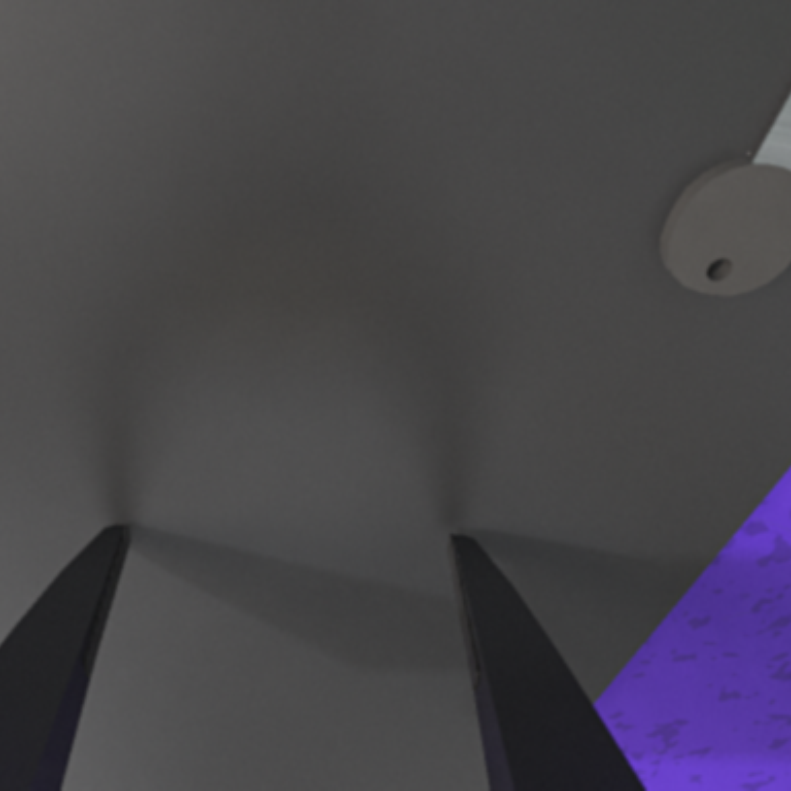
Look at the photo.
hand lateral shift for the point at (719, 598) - right: 10 centimetres
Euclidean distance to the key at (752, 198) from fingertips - 10 centimetres
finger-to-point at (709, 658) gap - 12 centimetres
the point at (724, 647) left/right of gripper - right
